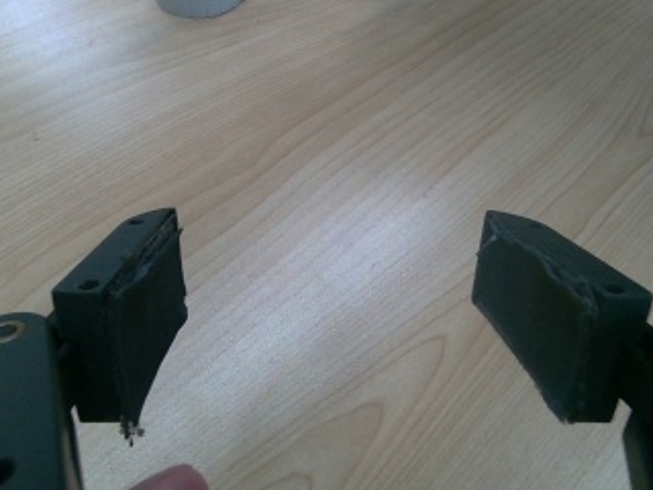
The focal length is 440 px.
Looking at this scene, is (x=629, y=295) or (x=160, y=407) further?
(x=160, y=407)

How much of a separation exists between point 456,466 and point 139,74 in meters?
0.252

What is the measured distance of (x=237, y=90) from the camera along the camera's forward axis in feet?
0.817

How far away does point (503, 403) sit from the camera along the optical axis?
6.87 inches

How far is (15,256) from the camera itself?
185 millimetres

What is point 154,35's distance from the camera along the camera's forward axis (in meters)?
0.267

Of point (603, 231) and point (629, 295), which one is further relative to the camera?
point (603, 231)

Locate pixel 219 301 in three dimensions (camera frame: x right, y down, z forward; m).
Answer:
(-0.045, 0.024, 0.184)

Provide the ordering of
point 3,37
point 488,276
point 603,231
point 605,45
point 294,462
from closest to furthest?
1. point 488,276
2. point 294,462
3. point 603,231
4. point 3,37
5. point 605,45

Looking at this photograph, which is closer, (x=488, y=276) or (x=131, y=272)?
(x=131, y=272)

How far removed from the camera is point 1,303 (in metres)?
0.173

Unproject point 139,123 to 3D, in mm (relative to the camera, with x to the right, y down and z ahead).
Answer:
(-100, -65, 230)

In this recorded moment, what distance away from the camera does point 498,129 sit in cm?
25.2

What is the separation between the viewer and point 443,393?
0.571 ft

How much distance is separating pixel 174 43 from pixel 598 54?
0.896 feet

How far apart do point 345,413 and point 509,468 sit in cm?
6.1

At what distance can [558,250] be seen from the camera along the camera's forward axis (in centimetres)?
9.0

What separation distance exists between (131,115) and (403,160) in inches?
5.80

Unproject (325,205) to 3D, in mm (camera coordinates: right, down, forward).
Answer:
(-1, -19, 214)

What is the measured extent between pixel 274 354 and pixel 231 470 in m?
0.044

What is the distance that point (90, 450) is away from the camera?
0.150m

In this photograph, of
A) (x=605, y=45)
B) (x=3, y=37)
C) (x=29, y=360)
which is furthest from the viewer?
(x=605, y=45)
